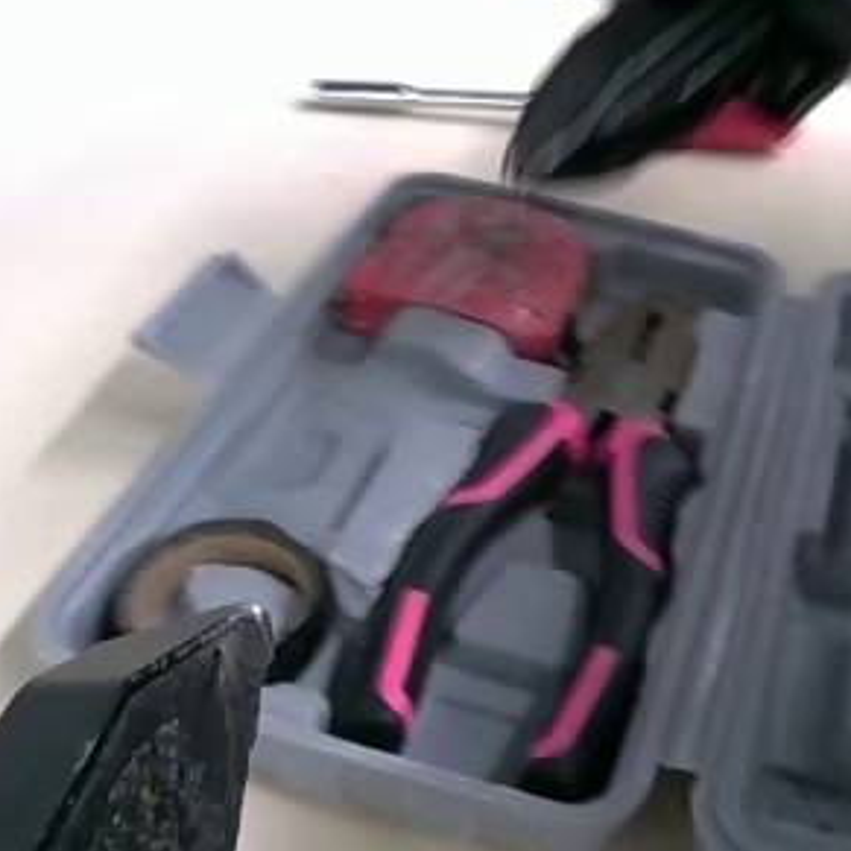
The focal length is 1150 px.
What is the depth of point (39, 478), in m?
0.25
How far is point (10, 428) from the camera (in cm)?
25.8
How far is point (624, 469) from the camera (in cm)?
25.3
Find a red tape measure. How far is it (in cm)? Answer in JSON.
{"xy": [466, 279], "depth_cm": 29.9}
